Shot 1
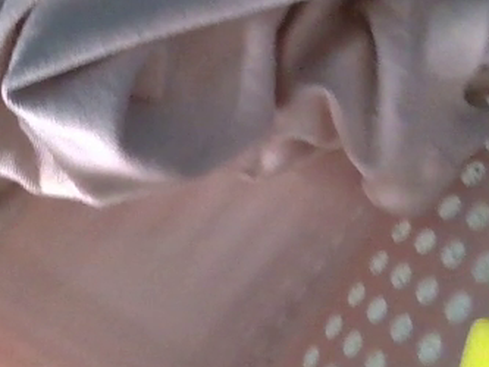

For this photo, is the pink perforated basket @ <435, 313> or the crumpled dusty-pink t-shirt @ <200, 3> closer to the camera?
Of the crumpled dusty-pink t-shirt @ <200, 3> and the pink perforated basket @ <435, 313>, the one nearer the lens is the crumpled dusty-pink t-shirt.

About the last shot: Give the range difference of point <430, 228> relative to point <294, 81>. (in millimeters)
Relative to point <294, 81>, point <430, 228> is further back by 38 millimetres.

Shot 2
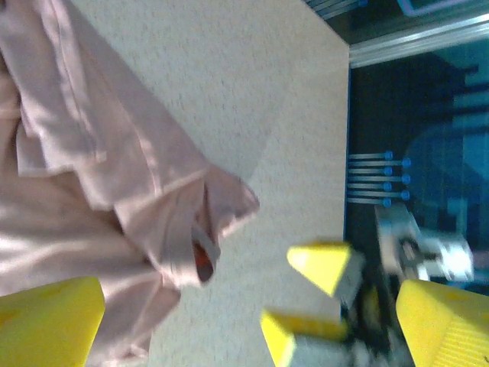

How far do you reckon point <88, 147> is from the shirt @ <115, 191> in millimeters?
The segment joining point <88, 147> and the shirt @ <115, 191> has a length of 40 millimetres.

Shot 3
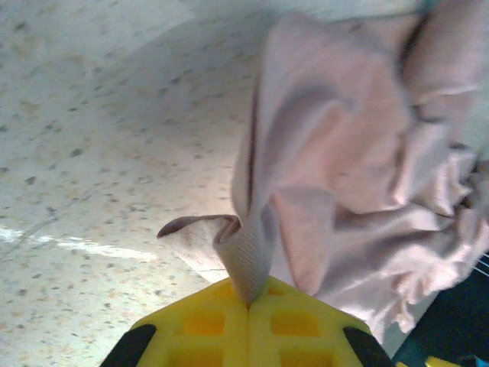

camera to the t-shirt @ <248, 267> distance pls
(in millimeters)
The range from the camera to the t-shirt @ <248, 267> is 77 millimetres.

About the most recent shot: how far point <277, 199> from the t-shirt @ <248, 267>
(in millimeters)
distance from point <277, 199> to the t-shirt @ <248, 267> is roughly 112 millimetres

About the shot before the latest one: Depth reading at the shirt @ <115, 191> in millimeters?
The camera depth at the shirt @ <115, 191> is 237 millimetres.

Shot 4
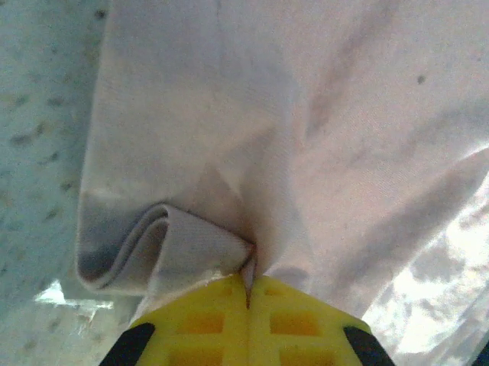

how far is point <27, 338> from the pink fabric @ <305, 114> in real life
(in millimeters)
In the real scene, the pink fabric @ <305, 114> and point <27, 338> are separated by 97 millimetres, point to point.

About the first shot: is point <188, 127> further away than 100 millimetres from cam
Yep.

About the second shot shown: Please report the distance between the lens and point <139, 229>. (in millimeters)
Point <139, 229> is at a depth of 272 millimetres.

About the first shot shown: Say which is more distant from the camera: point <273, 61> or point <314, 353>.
Comparing point <273, 61> with point <314, 353>, the object at greater depth is point <314, 353>.

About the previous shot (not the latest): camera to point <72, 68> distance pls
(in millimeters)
The depth of point <72, 68> is 103 millimetres.

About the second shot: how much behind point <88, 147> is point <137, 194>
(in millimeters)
The additional distance from the camera to point <137, 194>, beyond point <88, 147>, is 39 millimetres.

